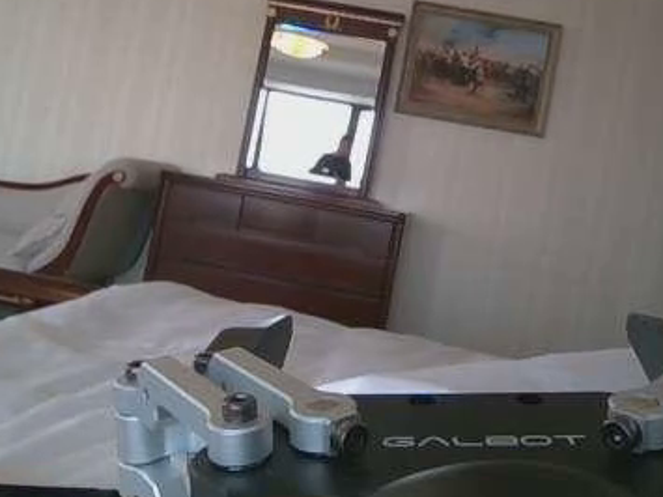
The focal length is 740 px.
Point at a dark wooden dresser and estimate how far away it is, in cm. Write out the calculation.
Location: (241, 240)
Edge pixels: (156, 225), (395, 269)
Size in the image = √((395 - 156)² + (269 - 225)²) = 243 px
Real size ≈ 108.8 cm
Depth = focal length × real size / size in the image = 740 × 108.8 / 243 = 331.3 cm
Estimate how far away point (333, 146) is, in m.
3.71
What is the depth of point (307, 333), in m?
1.63
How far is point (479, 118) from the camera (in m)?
3.73
